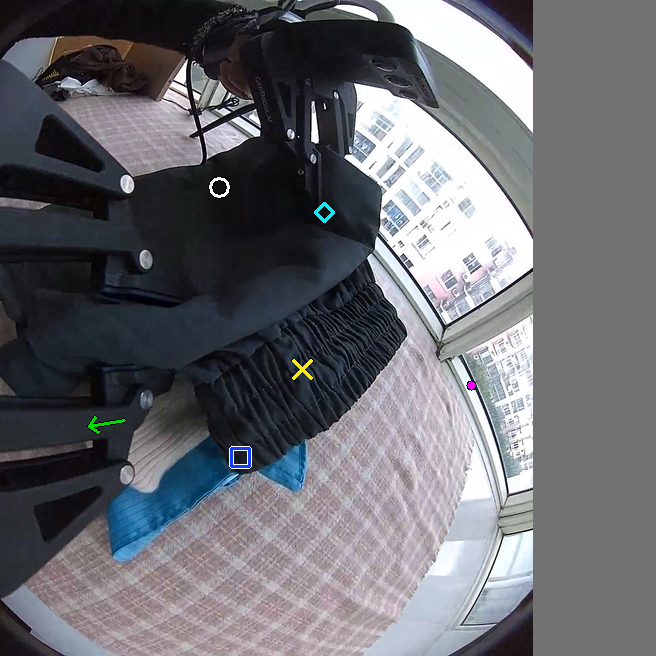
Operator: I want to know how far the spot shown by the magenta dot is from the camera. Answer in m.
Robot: 0.355 meters
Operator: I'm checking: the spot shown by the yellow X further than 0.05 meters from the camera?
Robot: Yes
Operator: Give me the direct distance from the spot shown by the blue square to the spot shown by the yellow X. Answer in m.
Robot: 0.048 meters
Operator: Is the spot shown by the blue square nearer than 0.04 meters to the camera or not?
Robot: No
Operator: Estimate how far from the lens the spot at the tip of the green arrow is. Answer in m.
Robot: 0.053 meters
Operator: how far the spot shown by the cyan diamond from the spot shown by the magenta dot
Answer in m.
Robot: 0.464 meters
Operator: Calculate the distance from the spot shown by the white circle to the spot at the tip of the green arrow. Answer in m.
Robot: 0.160 meters
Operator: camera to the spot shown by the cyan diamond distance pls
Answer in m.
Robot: 0.154 meters
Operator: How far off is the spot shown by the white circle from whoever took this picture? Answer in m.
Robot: 0.154 meters
